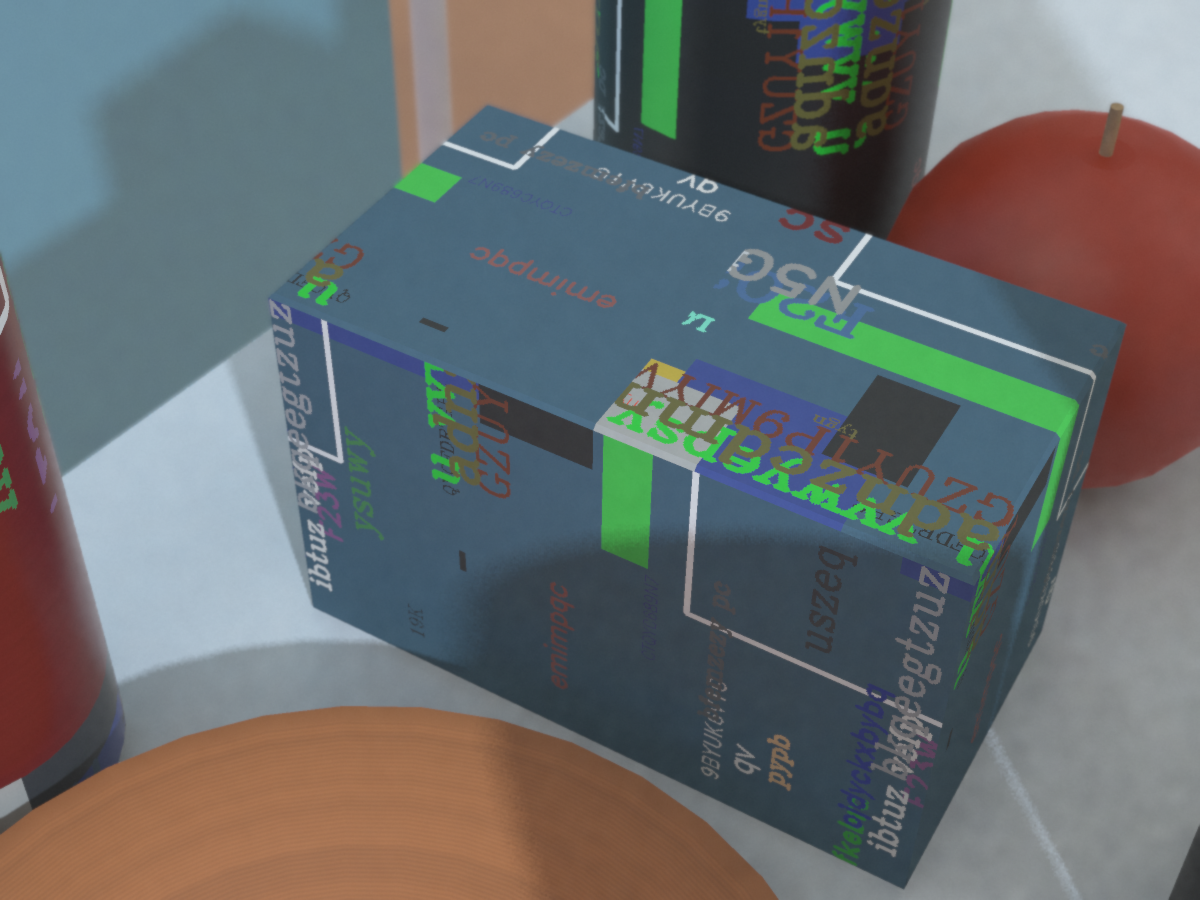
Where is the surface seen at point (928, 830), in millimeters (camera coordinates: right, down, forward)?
(55, 63, 305)

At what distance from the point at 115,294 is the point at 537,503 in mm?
529

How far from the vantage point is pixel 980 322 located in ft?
0.96

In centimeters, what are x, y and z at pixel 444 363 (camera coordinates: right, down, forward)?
(-2.4, -1.3, 28.4)

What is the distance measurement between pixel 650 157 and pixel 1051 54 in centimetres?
16.8

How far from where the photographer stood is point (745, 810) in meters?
0.32

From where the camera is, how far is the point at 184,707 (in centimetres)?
33.2

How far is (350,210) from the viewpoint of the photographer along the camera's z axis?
88.5cm

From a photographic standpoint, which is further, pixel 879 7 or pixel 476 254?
pixel 879 7

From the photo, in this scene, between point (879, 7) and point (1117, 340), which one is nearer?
point (1117, 340)

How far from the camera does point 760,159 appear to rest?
1.201ft

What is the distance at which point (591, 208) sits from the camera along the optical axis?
0.31 metres

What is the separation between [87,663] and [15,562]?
0.113 ft

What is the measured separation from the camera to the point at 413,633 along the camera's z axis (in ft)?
1.10

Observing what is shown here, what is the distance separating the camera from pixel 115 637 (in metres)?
0.34

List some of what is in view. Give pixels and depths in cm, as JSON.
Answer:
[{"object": "box", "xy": [690, 472], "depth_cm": 26.9}]

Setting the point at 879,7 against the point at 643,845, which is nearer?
the point at 643,845

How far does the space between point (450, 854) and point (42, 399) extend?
52.4cm
